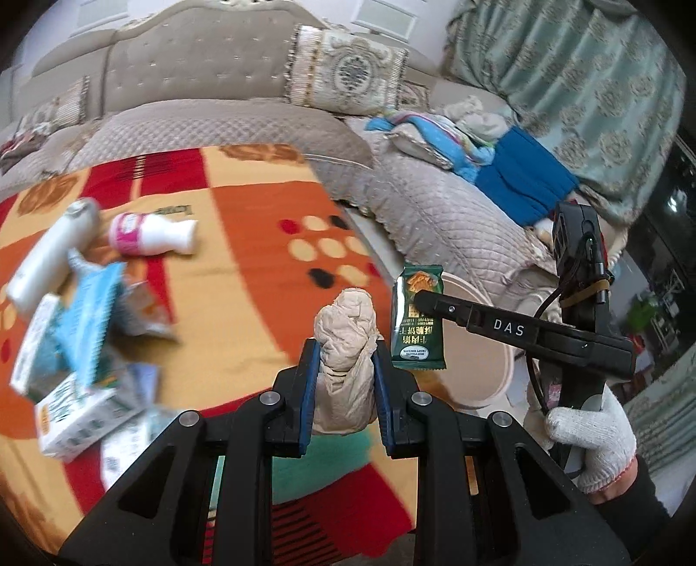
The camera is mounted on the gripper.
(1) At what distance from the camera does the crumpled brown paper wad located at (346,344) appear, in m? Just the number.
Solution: 0.117
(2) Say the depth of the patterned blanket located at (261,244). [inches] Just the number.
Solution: 12.8
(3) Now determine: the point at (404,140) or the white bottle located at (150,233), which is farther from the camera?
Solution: point at (404,140)
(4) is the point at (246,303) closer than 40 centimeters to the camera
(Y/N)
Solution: Y
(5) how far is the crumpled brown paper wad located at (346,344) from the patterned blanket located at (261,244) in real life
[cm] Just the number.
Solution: 24.6
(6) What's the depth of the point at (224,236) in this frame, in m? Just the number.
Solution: 0.317
